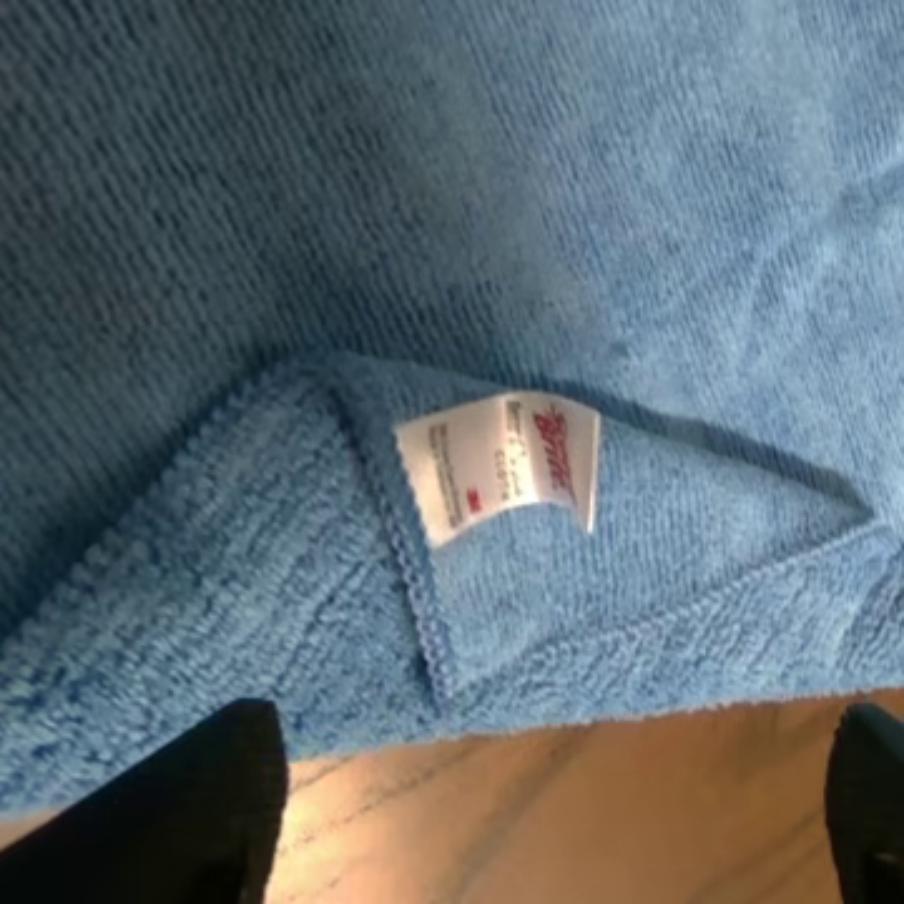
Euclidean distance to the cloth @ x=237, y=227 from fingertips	0.083 meters.
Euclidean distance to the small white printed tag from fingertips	0.050 meters.
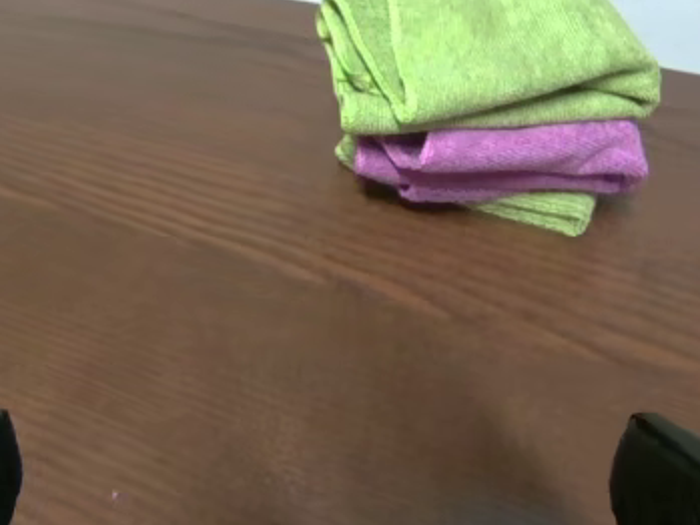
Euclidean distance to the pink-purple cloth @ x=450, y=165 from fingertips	0.246 meters.
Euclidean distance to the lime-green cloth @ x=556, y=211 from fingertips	0.301 meters.
